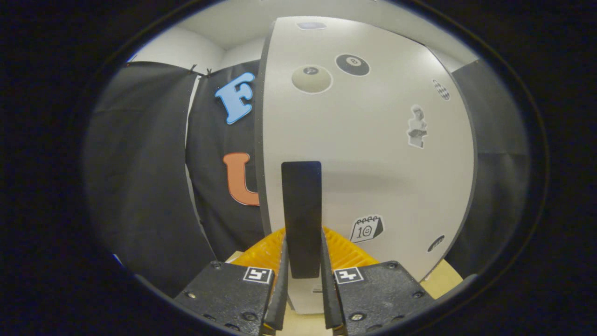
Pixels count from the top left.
the long dark vertical handle at (301,171) est. width: 1.3 in.
the long dark vertical handle at (301,171) depth estimate: 5.1 in.
